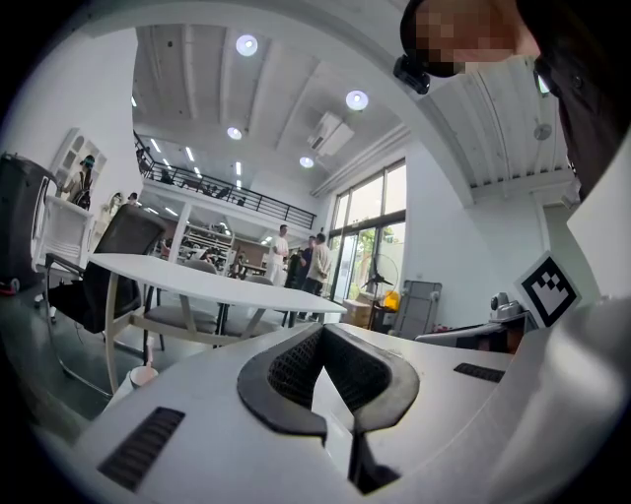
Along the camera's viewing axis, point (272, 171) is 5.596 meters out.
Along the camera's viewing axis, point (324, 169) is 5.768 meters out.
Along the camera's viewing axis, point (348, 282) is 4.292 meters out.
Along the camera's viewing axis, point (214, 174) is 5.158 meters out.
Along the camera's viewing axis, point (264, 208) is 5.648 meters out.
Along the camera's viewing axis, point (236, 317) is 1.013 meters out.
